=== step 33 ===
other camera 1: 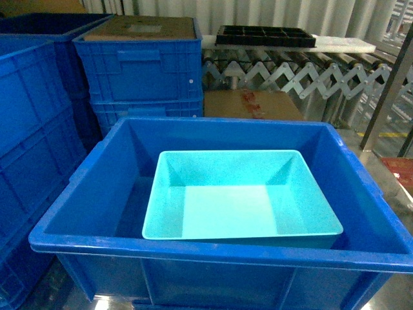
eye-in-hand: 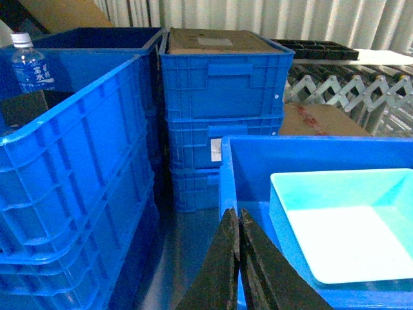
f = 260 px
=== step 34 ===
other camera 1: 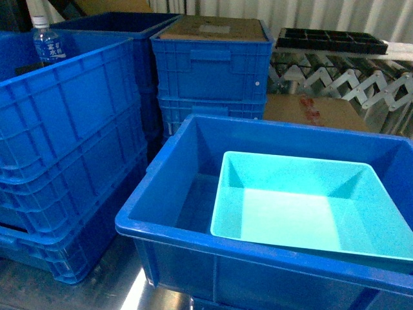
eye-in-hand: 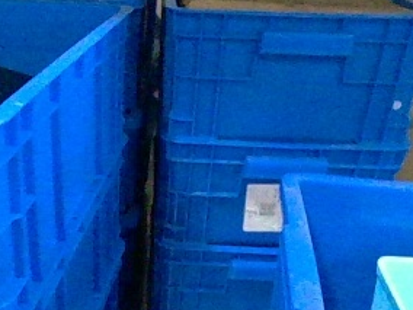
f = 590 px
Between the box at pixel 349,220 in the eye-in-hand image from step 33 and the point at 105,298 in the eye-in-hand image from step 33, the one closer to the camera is the point at 105,298 in the eye-in-hand image from step 33.
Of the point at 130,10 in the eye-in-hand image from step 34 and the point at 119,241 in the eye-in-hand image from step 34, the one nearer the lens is the point at 130,10 in the eye-in-hand image from step 34.
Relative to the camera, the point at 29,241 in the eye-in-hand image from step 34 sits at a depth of 423 mm.
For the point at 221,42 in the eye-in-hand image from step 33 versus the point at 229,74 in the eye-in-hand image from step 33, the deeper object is the point at 221,42 in the eye-in-hand image from step 33.
